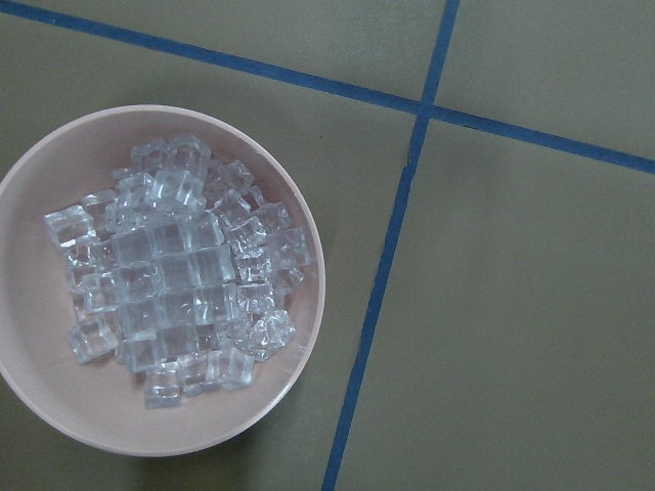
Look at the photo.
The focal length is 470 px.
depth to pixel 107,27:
35.8 centimeters.
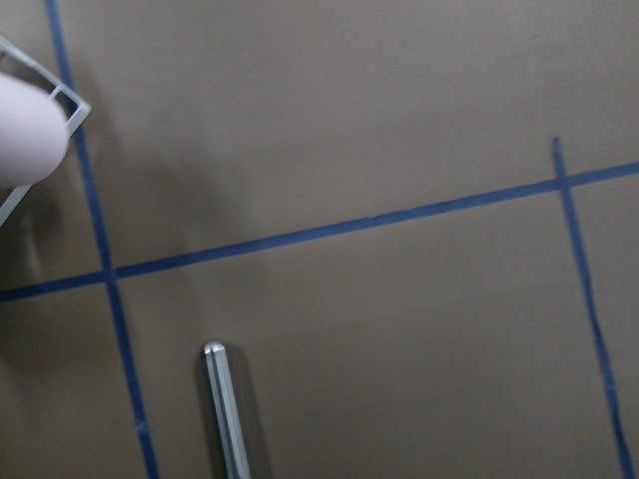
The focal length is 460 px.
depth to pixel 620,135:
39.6 centimeters.
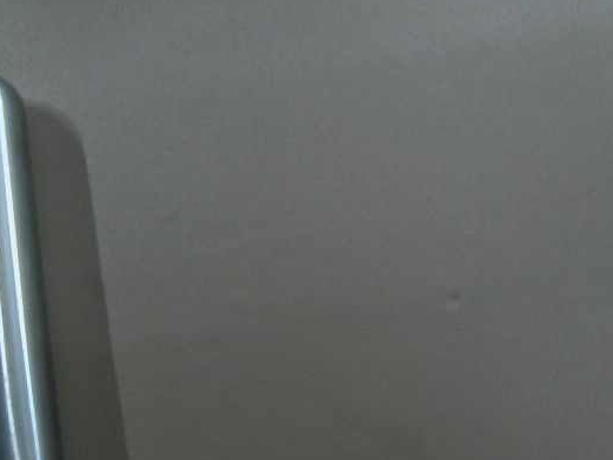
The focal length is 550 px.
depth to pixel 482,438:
15.7 centimeters.
